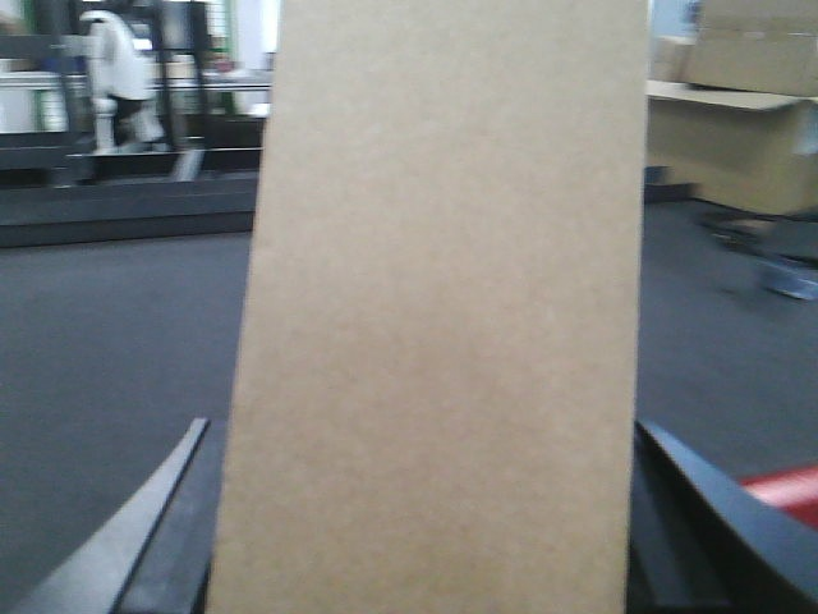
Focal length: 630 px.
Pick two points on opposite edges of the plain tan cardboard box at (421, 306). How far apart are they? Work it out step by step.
Real span ≈ 5.8 cm
Opposite edges: (246, 299), (637, 315)
Apparent span = √((637 − 246)² + (315 − 299)²) = 391 px
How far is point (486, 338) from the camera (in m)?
0.106
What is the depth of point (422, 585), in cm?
9.1
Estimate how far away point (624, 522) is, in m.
0.088
